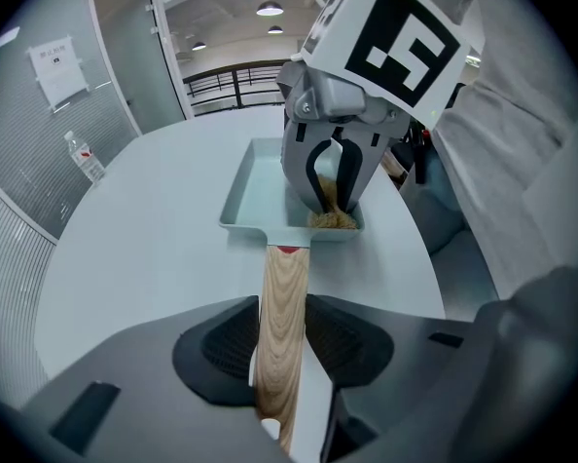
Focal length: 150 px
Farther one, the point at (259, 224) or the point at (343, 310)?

The point at (259, 224).

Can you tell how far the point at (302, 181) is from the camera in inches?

5.5 inches.

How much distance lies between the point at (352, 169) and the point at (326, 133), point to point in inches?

2.0 inches.

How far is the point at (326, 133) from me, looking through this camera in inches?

3.9 inches.

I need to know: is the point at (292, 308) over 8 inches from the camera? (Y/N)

N.

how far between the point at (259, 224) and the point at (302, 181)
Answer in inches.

3.0 inches.

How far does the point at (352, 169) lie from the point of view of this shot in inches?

5.2 inches.

